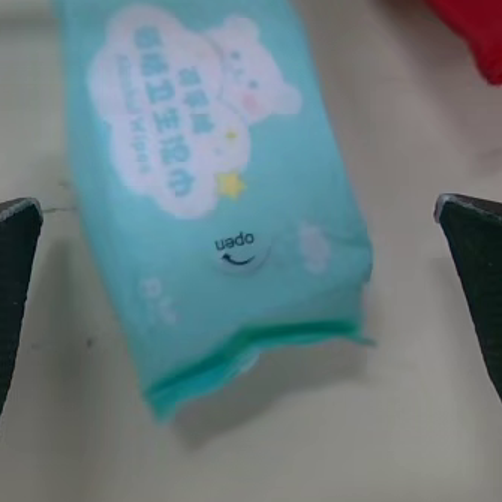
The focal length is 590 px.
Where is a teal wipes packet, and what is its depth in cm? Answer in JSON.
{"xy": [224, 222], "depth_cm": 9.6}
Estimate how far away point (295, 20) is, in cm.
11.2
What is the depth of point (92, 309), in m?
0.106
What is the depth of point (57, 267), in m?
0.109
